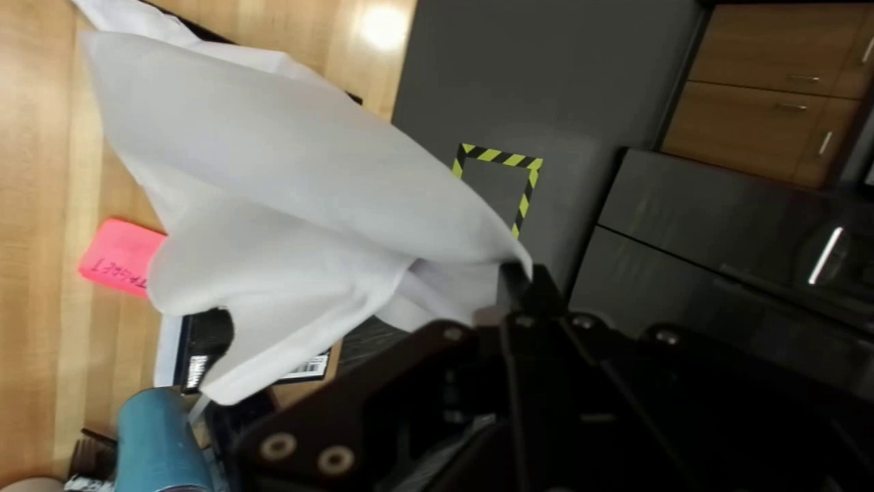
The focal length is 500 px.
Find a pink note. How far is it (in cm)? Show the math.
Location: (113, 265)
Opposite edges: (110, 287), (130, 223)
Size in the image = √((130 − 110)² + (287 − 223)²) = 67 px
Physical size ≈ 7.1 cm
Depth = focal length × physical size / size in the image = 500 × 7.1 / 67 = 53.0 cm
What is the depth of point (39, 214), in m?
0.475
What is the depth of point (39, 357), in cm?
51.4
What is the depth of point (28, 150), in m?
0.454
